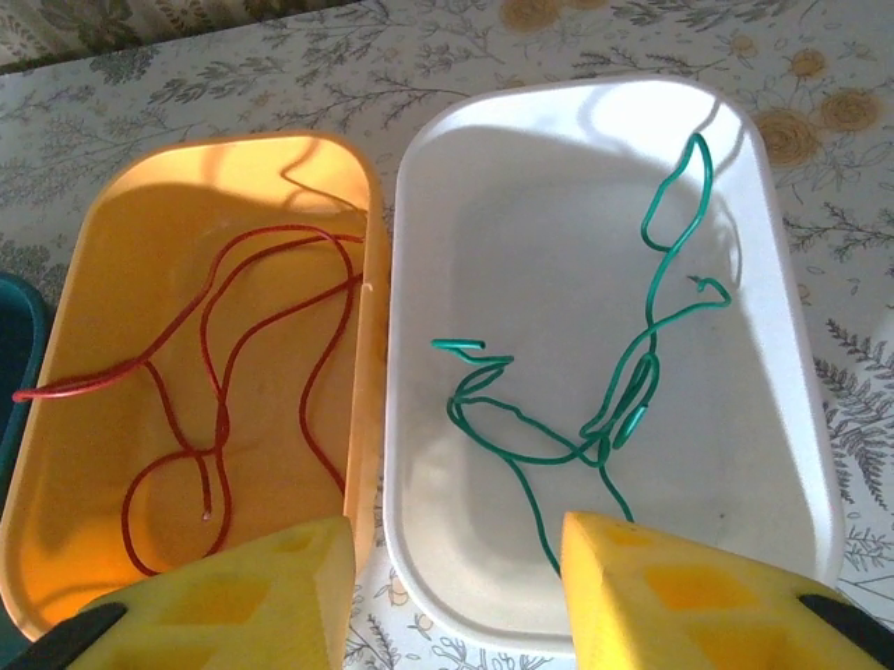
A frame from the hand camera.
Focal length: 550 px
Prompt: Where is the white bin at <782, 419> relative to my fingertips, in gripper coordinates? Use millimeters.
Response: Go 131 millimetres right, 49 millimetres down and 108 millimetres forward.

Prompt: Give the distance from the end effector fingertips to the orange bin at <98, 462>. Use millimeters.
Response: I estimate 263 millimetres.

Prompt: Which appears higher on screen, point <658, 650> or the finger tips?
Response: The finger tips are higher in the photo.

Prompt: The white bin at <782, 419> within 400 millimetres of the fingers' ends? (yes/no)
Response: yes

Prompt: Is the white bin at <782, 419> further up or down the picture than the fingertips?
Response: The white bin at <782, 419> is further up in the picture.

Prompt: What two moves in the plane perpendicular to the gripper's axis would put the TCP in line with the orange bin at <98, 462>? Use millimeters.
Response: Shift 182 millimetres left and 106 millimetres down.

